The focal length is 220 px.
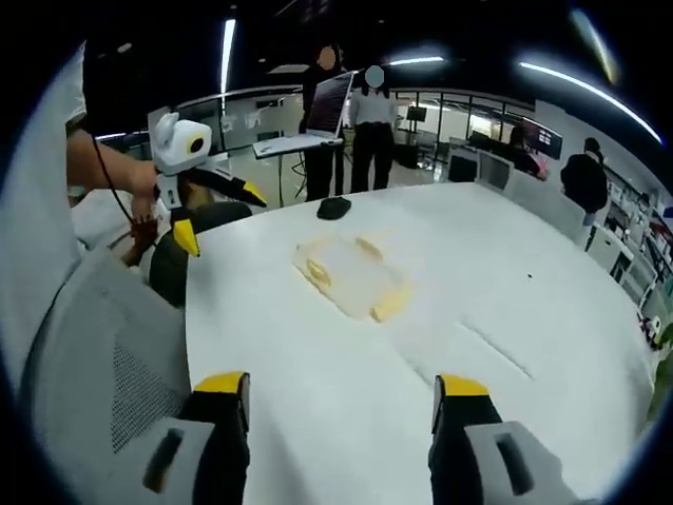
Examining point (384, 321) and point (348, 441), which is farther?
point (384, 321)

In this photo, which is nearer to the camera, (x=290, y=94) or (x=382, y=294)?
(x=382, y=294)

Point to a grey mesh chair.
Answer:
[94,347]

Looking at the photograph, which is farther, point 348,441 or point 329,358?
point 329,358

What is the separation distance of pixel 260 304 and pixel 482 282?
35.4 cm

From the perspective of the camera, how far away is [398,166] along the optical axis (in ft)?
12.840

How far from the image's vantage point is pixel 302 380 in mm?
197

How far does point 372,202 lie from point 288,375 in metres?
0.480

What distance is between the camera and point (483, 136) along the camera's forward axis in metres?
2.734

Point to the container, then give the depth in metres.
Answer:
(350, 275), 0.332 metres

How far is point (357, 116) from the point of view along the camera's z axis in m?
1.338

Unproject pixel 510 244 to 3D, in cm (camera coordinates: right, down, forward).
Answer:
(42.6, -2.9, 42.5)

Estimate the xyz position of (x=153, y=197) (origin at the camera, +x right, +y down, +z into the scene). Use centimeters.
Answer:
(-25.6, -8.3, 22.7)

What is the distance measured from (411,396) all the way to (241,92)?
5.651m

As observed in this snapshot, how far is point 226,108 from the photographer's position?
3.807 metres

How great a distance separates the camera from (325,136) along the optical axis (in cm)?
68.8

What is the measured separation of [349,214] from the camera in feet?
1.691

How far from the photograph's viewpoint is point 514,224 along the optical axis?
0.533m

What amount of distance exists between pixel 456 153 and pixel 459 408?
3.795m
